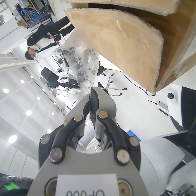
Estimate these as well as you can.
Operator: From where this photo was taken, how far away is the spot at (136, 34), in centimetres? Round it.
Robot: 10 centimetres.
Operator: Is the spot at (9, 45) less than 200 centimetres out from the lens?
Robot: Nope
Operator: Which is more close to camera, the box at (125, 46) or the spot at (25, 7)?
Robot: Pretty sure it's the box at (125, 46).
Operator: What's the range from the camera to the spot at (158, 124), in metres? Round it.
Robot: Somewhere near 1.64 metres.
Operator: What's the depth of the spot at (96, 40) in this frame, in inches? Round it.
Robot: 8 inches or so.
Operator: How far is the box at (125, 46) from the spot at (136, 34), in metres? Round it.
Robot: Around 0.03 metres.
